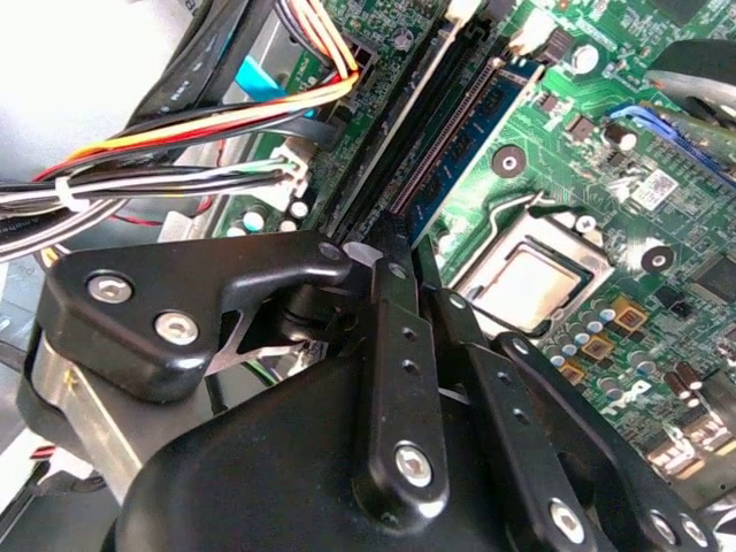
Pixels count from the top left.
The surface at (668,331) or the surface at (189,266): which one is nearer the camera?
surface at (189,266)
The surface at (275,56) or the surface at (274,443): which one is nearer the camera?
surface at (274,443)
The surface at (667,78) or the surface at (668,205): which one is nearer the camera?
surface at (667,78)
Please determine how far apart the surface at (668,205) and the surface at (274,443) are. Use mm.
170
